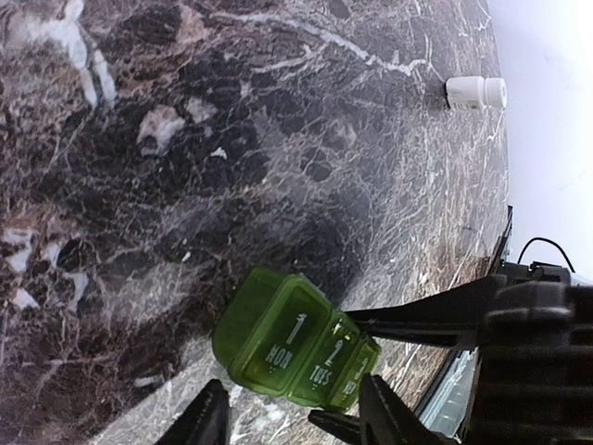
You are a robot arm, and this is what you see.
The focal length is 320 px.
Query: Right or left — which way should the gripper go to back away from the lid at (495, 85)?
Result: Left
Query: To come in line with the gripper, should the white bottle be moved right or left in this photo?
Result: Left
